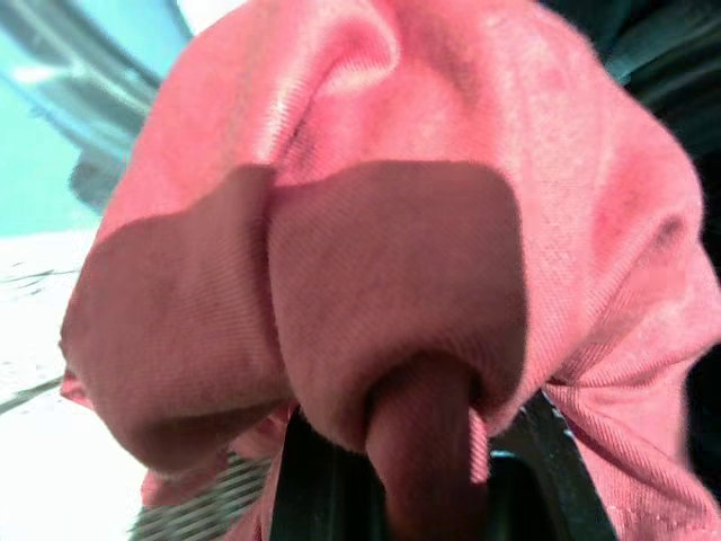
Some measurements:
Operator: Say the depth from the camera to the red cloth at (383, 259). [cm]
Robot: About 6.0 cm from the camera.
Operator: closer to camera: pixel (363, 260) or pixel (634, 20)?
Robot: Pixel (363, 260) is closer to the camera.
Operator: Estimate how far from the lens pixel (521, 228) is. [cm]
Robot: Close to 6.1 cm.
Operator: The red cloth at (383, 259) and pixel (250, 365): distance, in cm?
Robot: Straight line: 2.7 cm.
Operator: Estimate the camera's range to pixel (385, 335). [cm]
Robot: It's about 5.7 cm away.
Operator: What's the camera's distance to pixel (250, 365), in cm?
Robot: It's 6.8 cm away.
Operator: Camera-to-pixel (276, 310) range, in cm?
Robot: I'd estimate 6.5 cm.
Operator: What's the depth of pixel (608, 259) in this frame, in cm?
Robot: Roughly 7.0 cm.
